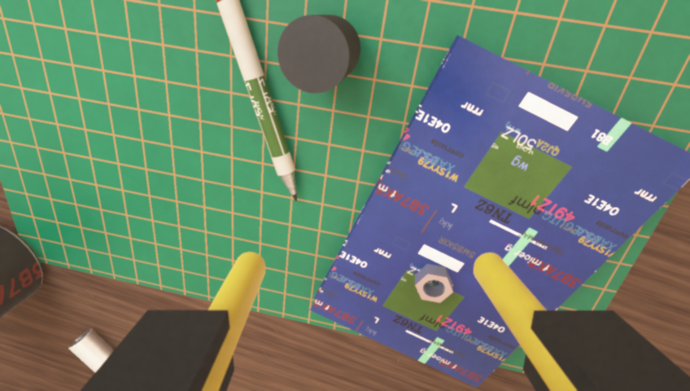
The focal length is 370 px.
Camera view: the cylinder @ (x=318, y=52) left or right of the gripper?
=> left
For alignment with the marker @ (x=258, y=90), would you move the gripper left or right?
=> left
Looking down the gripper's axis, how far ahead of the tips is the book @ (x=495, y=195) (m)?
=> 0.066 meters
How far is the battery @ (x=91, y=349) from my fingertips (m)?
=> 0.308 meters
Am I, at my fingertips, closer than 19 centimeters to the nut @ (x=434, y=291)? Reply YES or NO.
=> YES
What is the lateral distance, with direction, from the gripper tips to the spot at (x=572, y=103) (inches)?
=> right 3.8 inches
